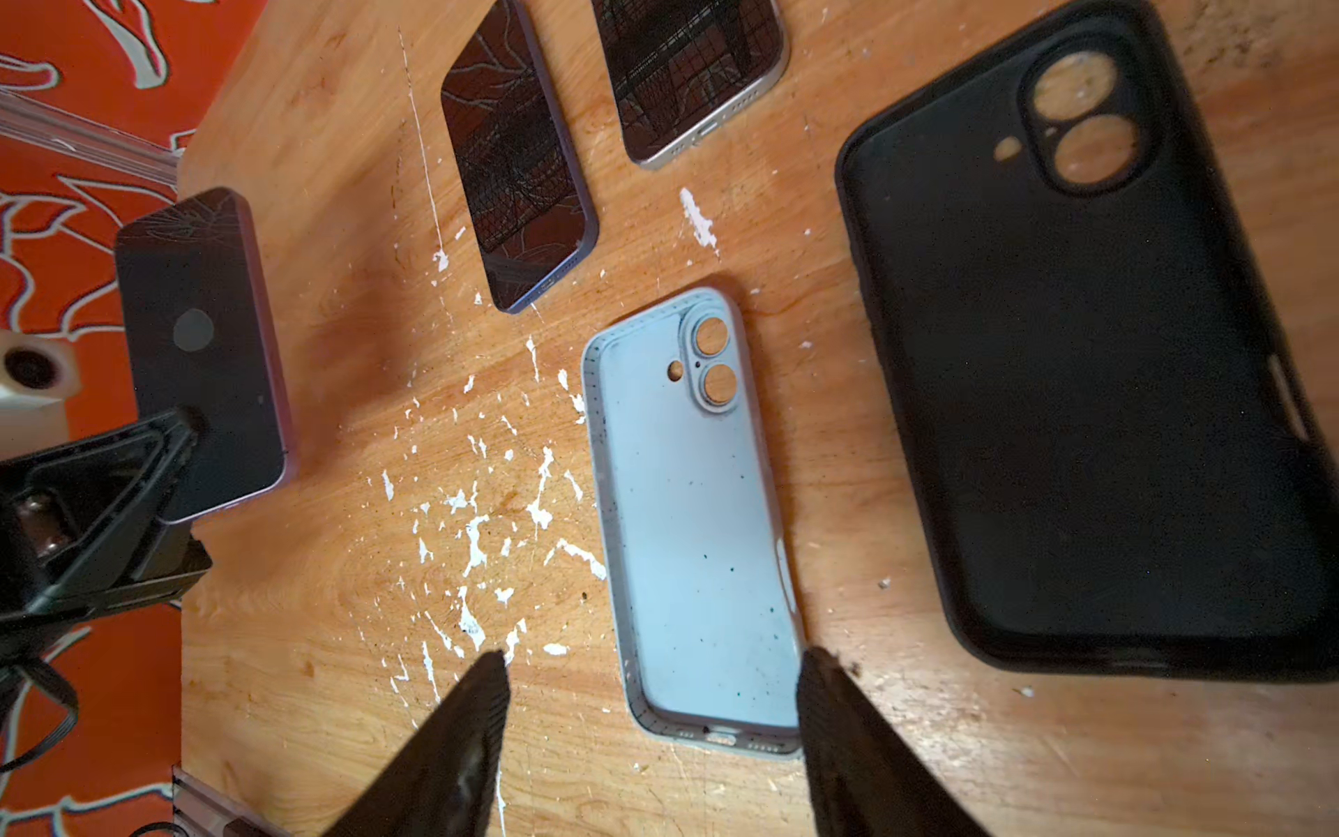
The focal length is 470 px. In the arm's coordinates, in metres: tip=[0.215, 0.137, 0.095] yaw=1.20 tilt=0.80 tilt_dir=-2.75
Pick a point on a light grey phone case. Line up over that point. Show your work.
Light grey phone case: pixel (708, 629)
Where the gripper would land: (785, 578)
Offset right in the image ≈ -0.029 m
Offset up in the image ≈ -0.021 m
Image right, in the arm's axes = (cos(yaw), sin(yaw)) = (cos(1.20), sin(1.20)) = (0.362, 0.932)
Image up, in the arm's axes = (-sin(yaw), cos(yaw)) = (-0.932, 0.362)
Move = offset right × image right + offset up × image up = -0.029 × (0.362, 0.932) + (-0.021) × (-0.932, 0.362) = (0.009, -0.035) m
New position = tip + move = (0.215, 0.137) + (0.009, -0.035) = (0.224, 0.102) m
Distance to move = √(0.009² + (-0.035)²) = 0.036 m
Lined up already (within 0.02 m)? 0.036 ≥ 0.02, so no
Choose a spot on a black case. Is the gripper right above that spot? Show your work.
Black case: pixel (1118, 460)
Where the gripper would land: (785, 578)
Offset right in the image ≈ 0.084 m
Offset up in the image ≈ 0.039 m
Image right, in the arm's axes = (cos(yaw), sin(yaw)) = (cos(1.20), sin(1.20)) = (0.362, 0.932)
Image up, in the arm's axes = (-sin(yaw), cos(yaw)) = (-0.932, 0.362)
Move = offset right × image right + offset up × image up = 0.084 × (0.362, 0.932) + 0.039 × (-0.932, 0.362) = (-0.006, 0.092) m
New position = tip + move = (0.215, 0.137) + (-0.006, 0.092) = (0.209, 0.229) m
Distance to move = √((-0.006)² + 0.092²) = 0.092 m
Lined up (within 0.02 m)? 0.092 ≥ 0.02, so no
